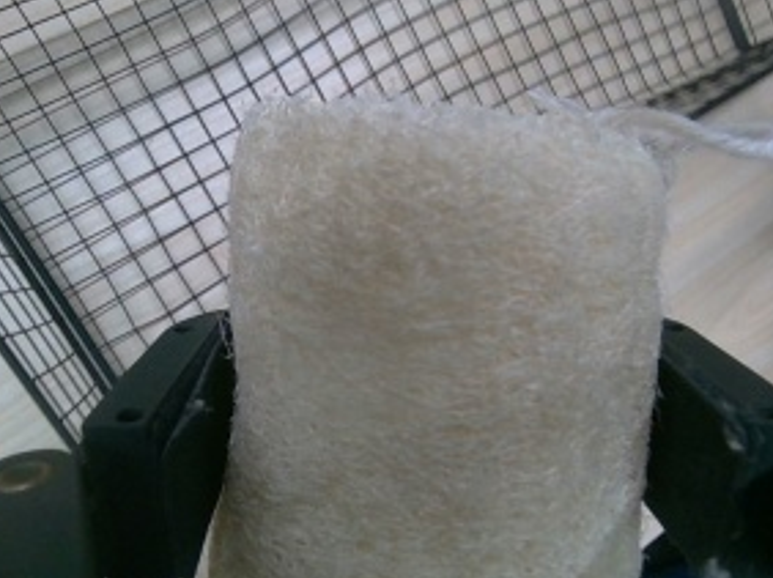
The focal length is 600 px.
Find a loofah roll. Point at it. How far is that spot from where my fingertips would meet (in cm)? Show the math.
Where the fingertips would meet: pixel (415, 352), depth ≈ 11.4 cm
Loofah roll: pixel (448, 228), depth ≈ 6.8 cm
Forward = object depth - fingertip depth = 6.8 - 11.4 = -4.6 cm
Right of the fingertips ≈ 0.0 cm
Down from the fingertips ≈ -1.7 cm
Distance = √(forward² + right² + down²) = √((-4.6)² + 0.0² + (-1.7)²) = 4.9 cm
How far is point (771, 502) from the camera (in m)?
0.068
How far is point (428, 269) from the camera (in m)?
0.069
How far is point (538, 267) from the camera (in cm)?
7.0
